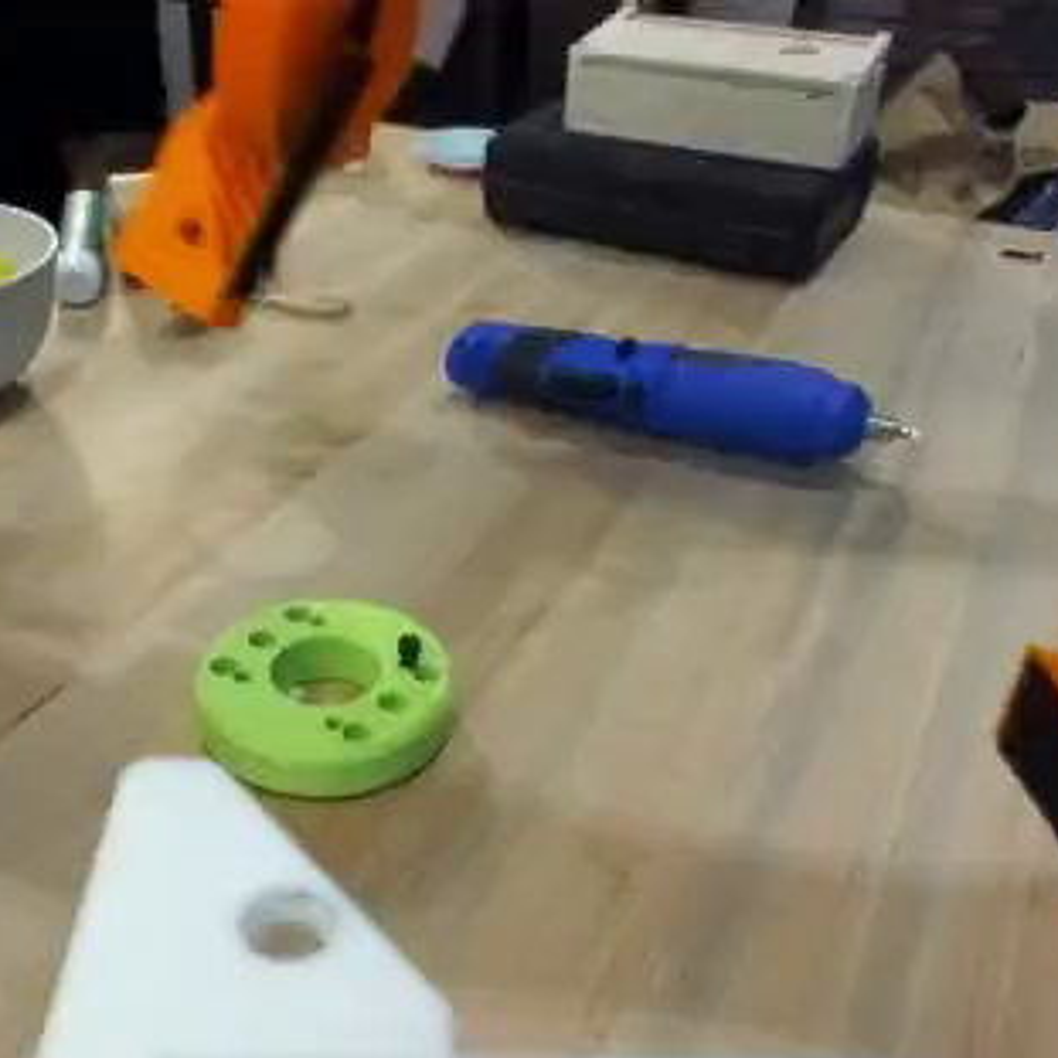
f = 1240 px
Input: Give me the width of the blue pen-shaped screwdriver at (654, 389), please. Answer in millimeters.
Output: 42 millimeters
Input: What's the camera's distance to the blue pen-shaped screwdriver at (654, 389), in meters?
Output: 0.580 meters
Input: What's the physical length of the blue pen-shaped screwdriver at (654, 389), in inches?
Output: 9.2 inches
